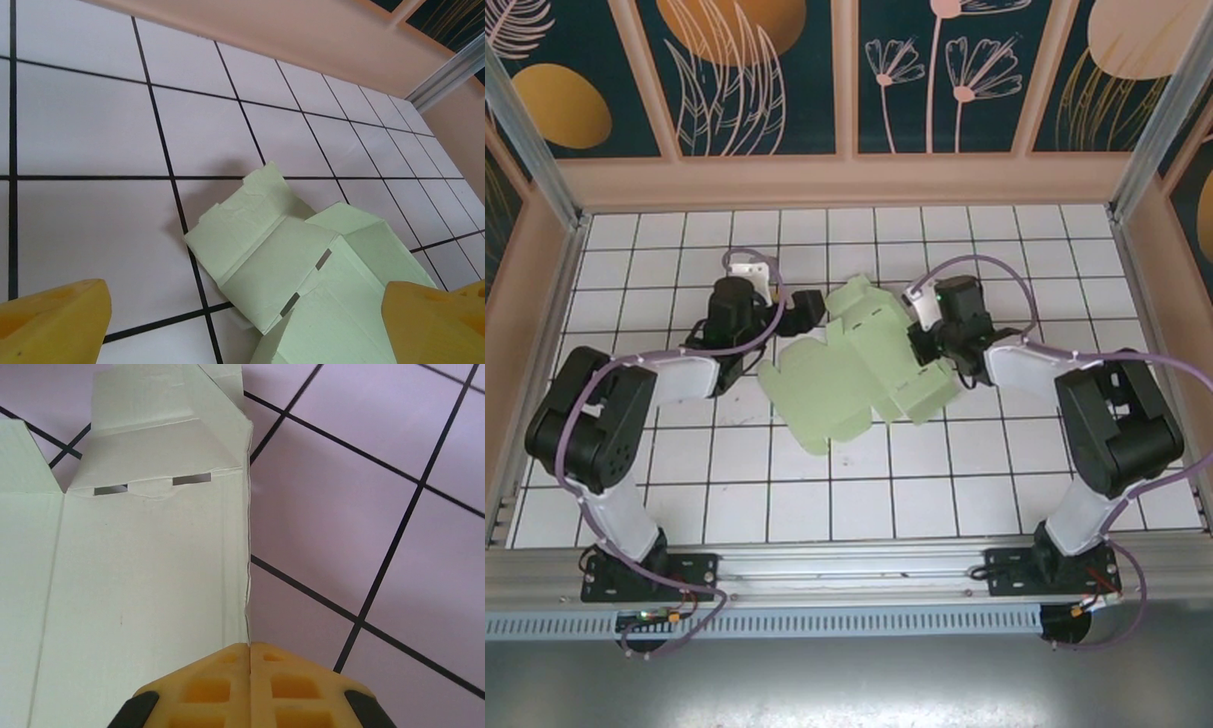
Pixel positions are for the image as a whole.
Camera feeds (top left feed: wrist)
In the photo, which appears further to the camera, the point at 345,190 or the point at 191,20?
the point at 191,20

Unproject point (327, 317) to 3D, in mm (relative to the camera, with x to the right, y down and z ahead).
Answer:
(63, 101, 228)

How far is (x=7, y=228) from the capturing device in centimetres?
16.4

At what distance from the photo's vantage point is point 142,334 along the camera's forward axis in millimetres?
171

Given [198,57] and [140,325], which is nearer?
[140,325]

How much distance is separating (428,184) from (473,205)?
0.134 m

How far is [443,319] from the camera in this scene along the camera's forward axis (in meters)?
0.068

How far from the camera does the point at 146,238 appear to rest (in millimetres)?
202

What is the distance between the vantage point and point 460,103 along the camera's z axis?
0.651 m

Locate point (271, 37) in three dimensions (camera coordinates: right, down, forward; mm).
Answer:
(41, -207, 441)

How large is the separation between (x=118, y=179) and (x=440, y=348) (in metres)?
0.199

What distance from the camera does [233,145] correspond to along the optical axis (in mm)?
294

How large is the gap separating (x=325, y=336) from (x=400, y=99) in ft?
1.870

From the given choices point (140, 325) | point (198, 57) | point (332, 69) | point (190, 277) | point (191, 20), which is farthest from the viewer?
point (332, 69)

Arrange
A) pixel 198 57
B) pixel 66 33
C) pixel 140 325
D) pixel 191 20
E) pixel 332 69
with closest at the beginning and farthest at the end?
pixel 140 325 → pixel 66 33 → pixel 198 57 → pixel 191 20 → pixel 332 69

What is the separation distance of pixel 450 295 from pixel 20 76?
273mm

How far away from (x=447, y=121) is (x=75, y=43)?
718 millimetres

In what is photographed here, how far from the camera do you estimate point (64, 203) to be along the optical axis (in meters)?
0.187

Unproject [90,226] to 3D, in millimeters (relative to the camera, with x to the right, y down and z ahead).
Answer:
(-93, 27, 188)

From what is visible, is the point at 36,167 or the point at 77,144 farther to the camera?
the point at 77,144

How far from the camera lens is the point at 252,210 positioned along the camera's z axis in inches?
9.37

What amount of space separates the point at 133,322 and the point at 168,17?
33.2 centimetres

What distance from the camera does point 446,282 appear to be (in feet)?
1.179
